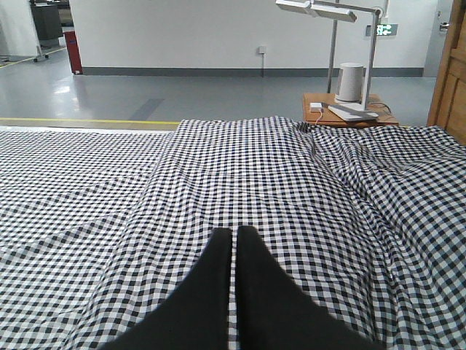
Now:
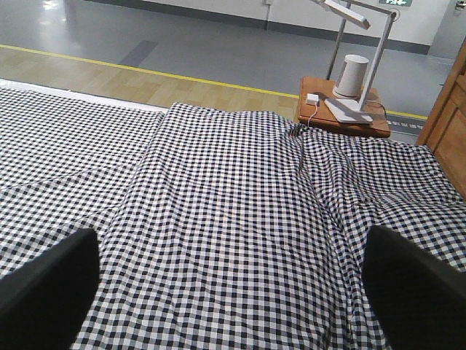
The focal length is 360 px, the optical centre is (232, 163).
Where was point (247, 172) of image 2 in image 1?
[261, 158]
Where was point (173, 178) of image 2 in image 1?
[188, 172]
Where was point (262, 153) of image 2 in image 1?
[273, 143]
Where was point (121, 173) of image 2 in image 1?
[138, 181]
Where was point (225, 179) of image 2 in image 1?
[240, 166]
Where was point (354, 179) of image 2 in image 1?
[369, 156]
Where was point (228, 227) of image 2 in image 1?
[249, 200]
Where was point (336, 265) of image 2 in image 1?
[365, 225]
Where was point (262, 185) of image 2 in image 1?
[277, 166]
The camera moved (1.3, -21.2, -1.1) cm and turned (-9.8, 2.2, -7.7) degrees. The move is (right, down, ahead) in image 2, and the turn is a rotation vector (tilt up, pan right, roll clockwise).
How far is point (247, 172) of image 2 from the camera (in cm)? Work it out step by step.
Match in image 1: (261, 158)
Lens distortion: small
Without the rotation = (261, 158) rotated by (9.8, -2.2, 7.7) degrees = (252, 99)
Shift in y = 99 − 172 = -73 px
Pixels from centre = 99 − 163 = -64 px
Depth = (focal length × move down − pixels from centre × move ahead) / shift = (360 × (-21.2) − (-64) × (-1.1)) / (-73) = (-7632 − 70.4) / (-73) = -7702.4 / (-73) = 105.5 cm
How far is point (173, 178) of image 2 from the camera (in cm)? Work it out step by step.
Match in image 1: (188, 172)
Lens distortion: small
Without the rotation = (188, 172) rotated by (9.8, -2.2, 7.7) degrees = (177, 103)
Shift in y = 103 − 178 = -75 px
Pixels from centre = 103 − 163 = -60 px
Depth = (focal length × move down − pixels from centre × move ahead) / shift = (360 × (-21.2) − (-60) × (-1.1)) / (-75) = (-7632 − 66) / (-75) = -7698 / (-75) = 102.6 cm
